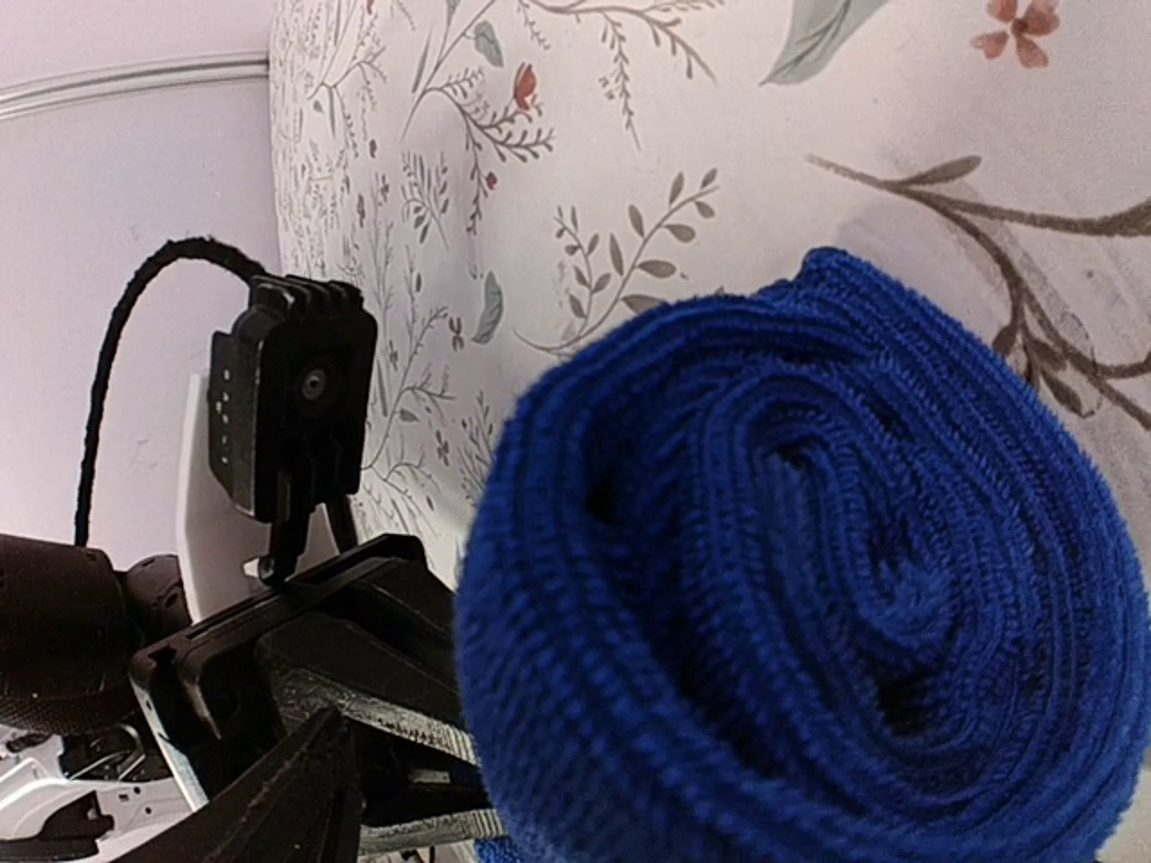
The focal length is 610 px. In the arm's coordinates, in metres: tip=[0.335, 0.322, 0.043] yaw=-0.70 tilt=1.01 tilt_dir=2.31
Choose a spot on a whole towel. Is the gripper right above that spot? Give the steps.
Whole towel: at (804, 601)
Going straight down, the gripper lands at: (743, 657)
Gap right in the picture ≈ 0.028 m
Gap up in the picture ≈ 0.039 m
Picture right, in the arm's axes = (cos(yaw), sin(yaw)) = (cos(-0.70), sin(-0.70)) = (0.765, -0.644)
Picture up, in the arm's axes = (-sin(yaw), cos(yaw)) = (0.644, 0.765)
Move = gap right * picture right + gap up * picture up = 0.028 * (0.765, -0.644) + 0.039 * (0.644, 0.765) = (0.047, 0.012) m
Goal = tip + move = (0.335, 0.322) + (0.047, 0.012) = (0.382, 0.334) m
Length of the move = sqrt(0.047^2 + 0.012^2) = 0.049 m
Lined up (within 0.02 m)? 0.049 >= 0.02, so no
